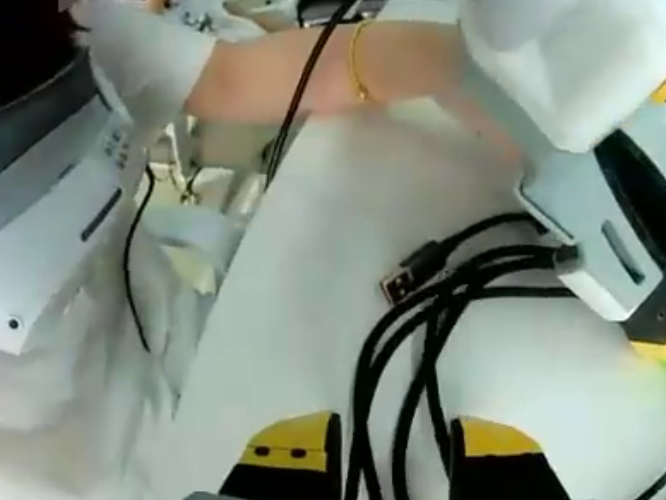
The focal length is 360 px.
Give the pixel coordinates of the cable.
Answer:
(379, 343)

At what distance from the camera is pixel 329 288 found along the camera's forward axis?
16.0 centimetres

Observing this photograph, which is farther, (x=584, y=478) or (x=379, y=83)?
(x=379, y=83)

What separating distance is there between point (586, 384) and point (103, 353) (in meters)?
0.352

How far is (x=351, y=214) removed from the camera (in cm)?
18.3

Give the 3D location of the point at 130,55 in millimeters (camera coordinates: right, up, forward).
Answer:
(-178, 156, 238)

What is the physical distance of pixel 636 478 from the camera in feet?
0.274

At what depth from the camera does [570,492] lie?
0.297ft

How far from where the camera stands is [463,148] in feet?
0.663

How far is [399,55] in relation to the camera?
0.582ft

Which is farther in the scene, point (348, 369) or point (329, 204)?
point (329, 204)

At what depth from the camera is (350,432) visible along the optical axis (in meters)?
0.123

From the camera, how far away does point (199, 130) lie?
0.787m

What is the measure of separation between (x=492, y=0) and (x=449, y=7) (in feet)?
1.364

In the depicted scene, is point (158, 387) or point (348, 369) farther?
point (158, 387)

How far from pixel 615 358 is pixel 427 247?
0.101m

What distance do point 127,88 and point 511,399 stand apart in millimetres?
338

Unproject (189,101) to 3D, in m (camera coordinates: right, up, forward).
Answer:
(-0.132, 0.127, 0.285)

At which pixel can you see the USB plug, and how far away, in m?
[406, 278], 0.154 m
